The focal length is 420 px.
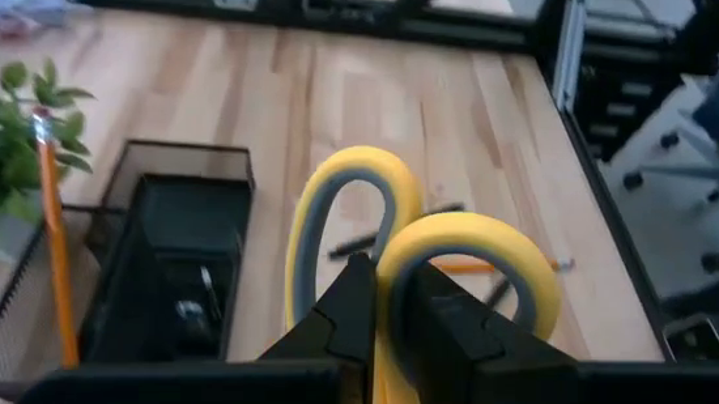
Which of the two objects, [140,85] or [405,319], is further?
[140,85]

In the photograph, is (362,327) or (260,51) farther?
(260,51)

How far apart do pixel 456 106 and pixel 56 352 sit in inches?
18.54

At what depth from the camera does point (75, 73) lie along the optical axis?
45.3 cm

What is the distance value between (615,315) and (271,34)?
1.651 feet

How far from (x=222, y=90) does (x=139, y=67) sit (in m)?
0.101

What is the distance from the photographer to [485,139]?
50.3 centimetres

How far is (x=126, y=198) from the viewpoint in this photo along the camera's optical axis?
0.345 m

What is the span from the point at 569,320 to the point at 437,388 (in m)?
0.349

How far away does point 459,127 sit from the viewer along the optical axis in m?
0.508

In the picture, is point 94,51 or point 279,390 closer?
point 279,390

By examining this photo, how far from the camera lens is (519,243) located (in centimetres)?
9.2

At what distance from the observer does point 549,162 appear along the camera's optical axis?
497 mm

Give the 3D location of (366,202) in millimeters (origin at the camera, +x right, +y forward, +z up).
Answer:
(7, 422, 0)

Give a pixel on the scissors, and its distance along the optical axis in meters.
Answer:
[400,276], 0.094 meters

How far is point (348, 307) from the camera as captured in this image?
2.94 inches

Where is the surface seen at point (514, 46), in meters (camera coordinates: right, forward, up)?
(0.223, 0.608, 0.224)

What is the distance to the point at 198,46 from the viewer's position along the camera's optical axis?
0.516 m
